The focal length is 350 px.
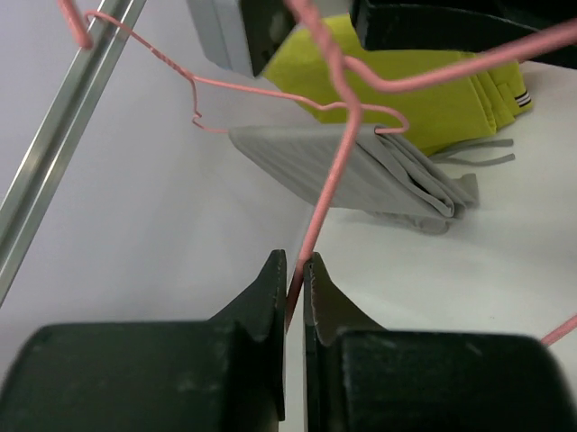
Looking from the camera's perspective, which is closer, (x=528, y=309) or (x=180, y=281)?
(x=528, y=309)

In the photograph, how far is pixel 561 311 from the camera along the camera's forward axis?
380 mm

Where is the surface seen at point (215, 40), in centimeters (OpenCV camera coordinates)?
(-2.7, -6.2, 12.4)

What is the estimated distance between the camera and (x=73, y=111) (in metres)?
0.303

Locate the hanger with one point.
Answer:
(329,189)

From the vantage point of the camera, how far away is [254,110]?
744mm

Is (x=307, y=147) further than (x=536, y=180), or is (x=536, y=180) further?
(x=536, y=180)

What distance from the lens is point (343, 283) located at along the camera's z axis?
2.139ft

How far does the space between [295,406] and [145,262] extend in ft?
1.233

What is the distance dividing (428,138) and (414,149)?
0.217 meters

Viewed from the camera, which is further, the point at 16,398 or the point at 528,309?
the point at 528,309

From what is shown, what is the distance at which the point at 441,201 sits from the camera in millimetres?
377

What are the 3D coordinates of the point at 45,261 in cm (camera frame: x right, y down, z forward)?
(-39.1, 7.1, 55.1)

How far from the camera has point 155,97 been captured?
62.9 cm

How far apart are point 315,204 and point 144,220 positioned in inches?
12.11

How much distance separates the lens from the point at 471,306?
0.457 metres

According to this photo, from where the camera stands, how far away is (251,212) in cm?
75.4

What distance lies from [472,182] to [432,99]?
144 mm
